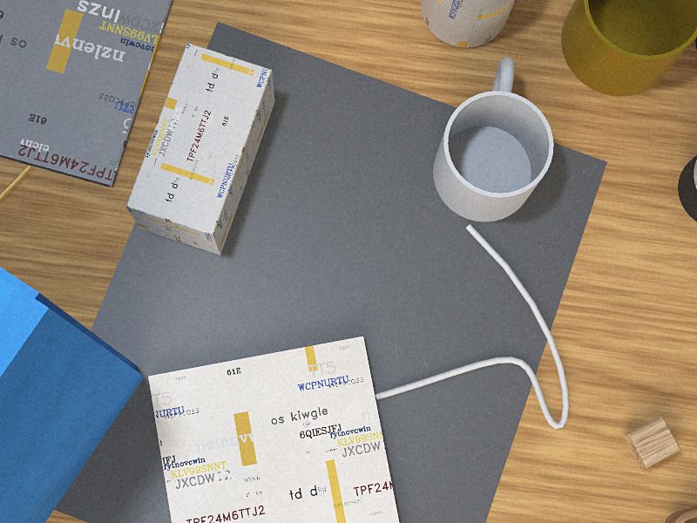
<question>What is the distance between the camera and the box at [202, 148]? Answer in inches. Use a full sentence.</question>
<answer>In camera coordinates, the box at [202, 148] has a depth of 33.7 in.</answer>
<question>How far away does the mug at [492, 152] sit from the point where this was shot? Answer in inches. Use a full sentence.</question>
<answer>The camera is separated from the mug at [492, 152] by 36.7 in.</answer>
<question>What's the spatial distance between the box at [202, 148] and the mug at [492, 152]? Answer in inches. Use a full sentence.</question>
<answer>The direct distance between the box at [202, 148] and the mug at [492, 152] works out to 8.8 in.</answer>
